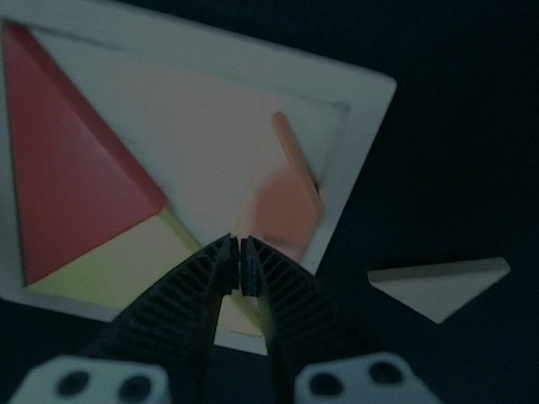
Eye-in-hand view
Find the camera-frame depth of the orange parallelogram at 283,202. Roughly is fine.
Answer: approximately 134 mm
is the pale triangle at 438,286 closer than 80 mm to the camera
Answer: nope
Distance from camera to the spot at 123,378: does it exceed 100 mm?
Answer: nope
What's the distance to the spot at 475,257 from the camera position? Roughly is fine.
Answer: approximately 148 mm
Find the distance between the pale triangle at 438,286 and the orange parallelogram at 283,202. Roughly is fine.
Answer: approximately 72 mm
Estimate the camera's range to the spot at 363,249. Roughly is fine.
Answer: approximately 149 mm
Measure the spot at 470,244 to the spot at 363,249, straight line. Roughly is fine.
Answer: approximately 40 mm
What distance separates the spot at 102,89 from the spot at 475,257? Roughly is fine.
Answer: approximately 147 mm
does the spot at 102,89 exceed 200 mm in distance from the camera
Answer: nope
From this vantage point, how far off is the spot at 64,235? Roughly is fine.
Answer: approximately 144 mm
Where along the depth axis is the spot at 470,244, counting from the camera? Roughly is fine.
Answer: approximately 145 mm
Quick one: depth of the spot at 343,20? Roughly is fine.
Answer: approximately 111 mm
